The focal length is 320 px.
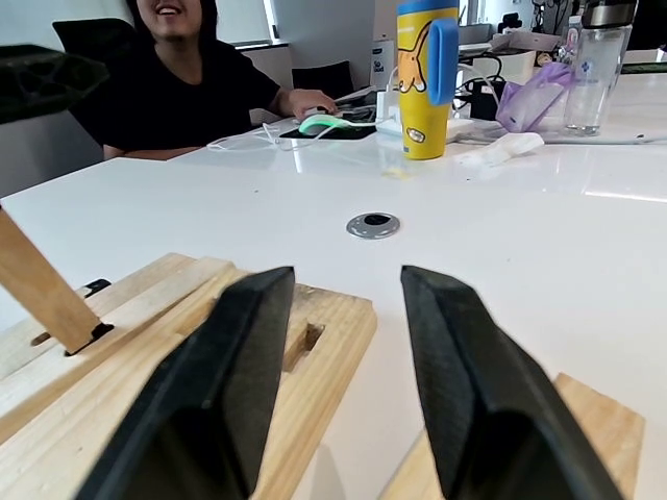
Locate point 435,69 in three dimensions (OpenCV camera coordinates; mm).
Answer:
(133, -268, 432)

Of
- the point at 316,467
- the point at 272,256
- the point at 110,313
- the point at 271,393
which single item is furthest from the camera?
the point at 272,256

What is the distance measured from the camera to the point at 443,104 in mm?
443

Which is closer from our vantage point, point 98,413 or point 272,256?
point 98,413

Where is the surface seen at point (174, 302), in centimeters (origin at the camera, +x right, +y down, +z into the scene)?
(-11.4, 2.6, 22.2)

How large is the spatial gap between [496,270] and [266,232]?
9.38 inches

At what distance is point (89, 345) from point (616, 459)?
267mm

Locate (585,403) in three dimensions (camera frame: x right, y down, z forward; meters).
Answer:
(0.107, 0.060, 0.137)

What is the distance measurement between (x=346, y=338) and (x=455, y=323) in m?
0.127

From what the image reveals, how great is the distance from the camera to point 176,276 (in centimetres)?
25.4

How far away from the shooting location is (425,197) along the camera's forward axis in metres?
0.392

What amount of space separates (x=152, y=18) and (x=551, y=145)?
969 millimetres

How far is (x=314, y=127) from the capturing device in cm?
76.2

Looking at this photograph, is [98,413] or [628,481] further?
[98,413]

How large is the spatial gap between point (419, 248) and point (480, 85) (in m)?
0.591

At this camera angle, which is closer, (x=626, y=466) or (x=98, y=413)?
(x=626, y=466)

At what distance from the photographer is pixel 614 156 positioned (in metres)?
0.424

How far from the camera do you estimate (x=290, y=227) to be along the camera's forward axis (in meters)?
0.364

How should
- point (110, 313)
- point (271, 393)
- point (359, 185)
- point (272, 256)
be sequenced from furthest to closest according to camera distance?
1. point (359, 185)
2. point (272, 256)
3. point (110, 313)
4. point (271, 393)

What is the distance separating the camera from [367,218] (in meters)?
0.358

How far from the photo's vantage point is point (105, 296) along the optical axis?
24.1cm

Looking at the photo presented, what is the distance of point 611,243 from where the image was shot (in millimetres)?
266

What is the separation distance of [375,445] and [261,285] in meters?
0.118
